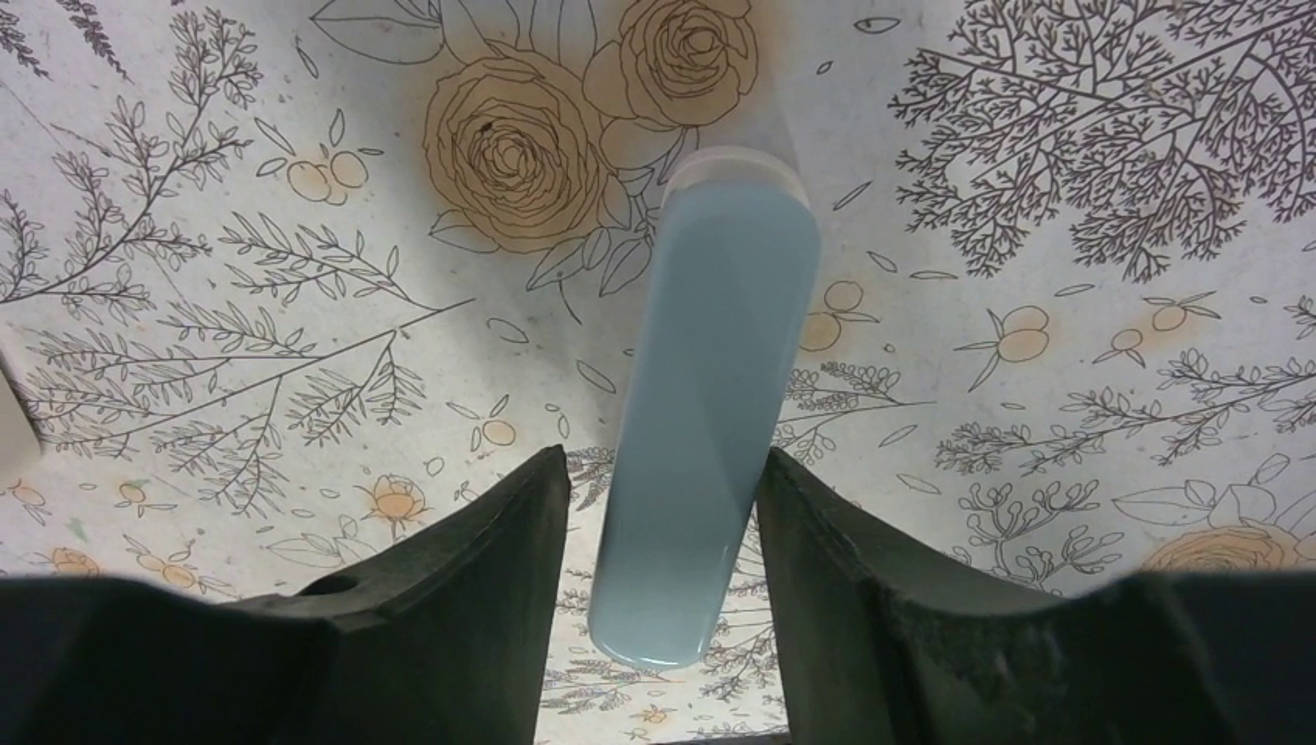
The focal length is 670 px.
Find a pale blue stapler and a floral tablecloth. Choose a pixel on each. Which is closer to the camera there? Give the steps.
Pale blue stapler: pixel (706, 419), depth ~ 12.1 cm
Floral tablecloth: pixel (233, 311), depth ~ 17.1 cm
Compare the depths: 12.1 < 17.1
Answer: pale blue stapler
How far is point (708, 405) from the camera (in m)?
0.12
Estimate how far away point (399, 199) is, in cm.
14.9
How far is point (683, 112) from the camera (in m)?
0.13
